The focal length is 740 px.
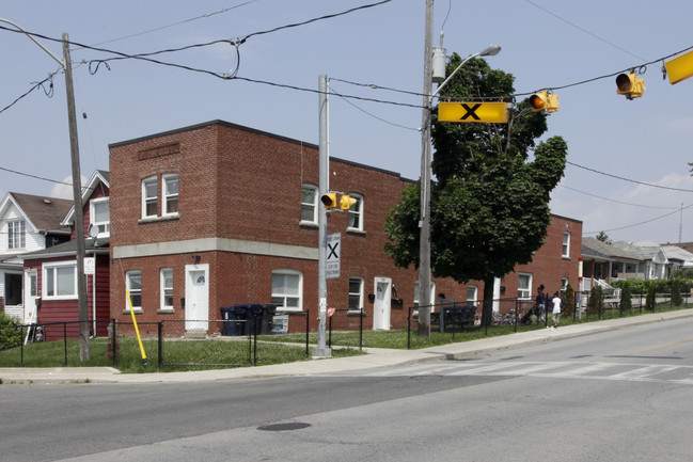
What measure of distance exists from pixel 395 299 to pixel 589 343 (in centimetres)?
1199

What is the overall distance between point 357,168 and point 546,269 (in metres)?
18.5

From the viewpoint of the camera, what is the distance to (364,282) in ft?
107

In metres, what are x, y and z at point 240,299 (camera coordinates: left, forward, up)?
(3.87, 27.06, -2.50)

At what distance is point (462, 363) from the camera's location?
739 inches

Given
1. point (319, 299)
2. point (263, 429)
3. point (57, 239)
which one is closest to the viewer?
point (263, 429)

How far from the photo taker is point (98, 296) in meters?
31.4

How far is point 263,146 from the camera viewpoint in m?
27.9

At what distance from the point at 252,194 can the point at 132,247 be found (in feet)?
18.6

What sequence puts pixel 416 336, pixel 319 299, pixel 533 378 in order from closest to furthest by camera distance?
pixel 533 378
pixel 319 299
pixel 416 336

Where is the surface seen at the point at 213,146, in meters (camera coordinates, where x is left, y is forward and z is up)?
(4.77, 26.41, 3.01)

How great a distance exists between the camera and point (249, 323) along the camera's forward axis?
1931 centimetres

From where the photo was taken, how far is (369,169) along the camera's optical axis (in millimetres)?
32781

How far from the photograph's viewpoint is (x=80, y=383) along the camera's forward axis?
16.8 metres

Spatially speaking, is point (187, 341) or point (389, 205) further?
point (389, 205)

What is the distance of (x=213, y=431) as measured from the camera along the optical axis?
9.56 m

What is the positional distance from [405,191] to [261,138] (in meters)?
5.77

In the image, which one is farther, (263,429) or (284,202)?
(284,202)

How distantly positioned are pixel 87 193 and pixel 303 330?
41.2 feet

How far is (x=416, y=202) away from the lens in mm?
26312

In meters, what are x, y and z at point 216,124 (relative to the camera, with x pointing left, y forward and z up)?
(4.64, 26.34, 3.81)

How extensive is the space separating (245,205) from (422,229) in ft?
23.7
